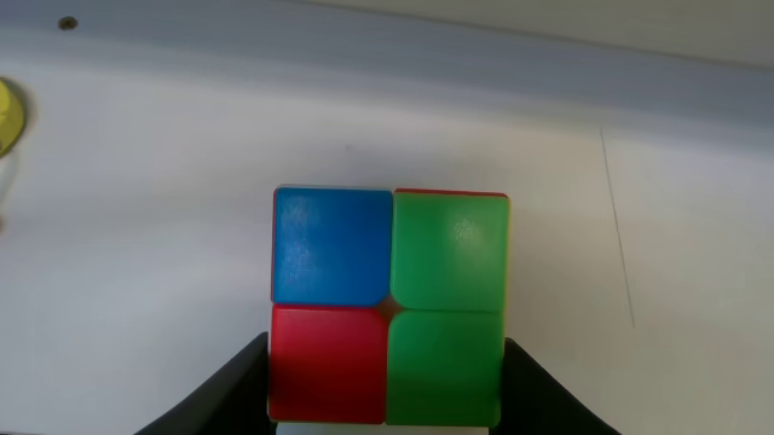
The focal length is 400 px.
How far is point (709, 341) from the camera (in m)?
0.16
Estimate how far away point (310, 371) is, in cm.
7.8
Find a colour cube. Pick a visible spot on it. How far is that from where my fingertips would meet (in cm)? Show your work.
Where the fingertips would meet: at (386, 342), depth ≈ 9.9 cm
Colour cube: at (391, 259), depth ≈ 7.8 cm
Forward = object depth - fingertip depth = 7.8 - 9.9 = -2.1 cm
Right of the fingertips ≈ 0.1 cm
Down from the fingertips ≈ -2.3 cm
Straight-line distance = √(forward² + right² + down²) = √((-2.1)² + 0.1² + (-2.3)²) = 3.1 cm
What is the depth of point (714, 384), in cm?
15.2
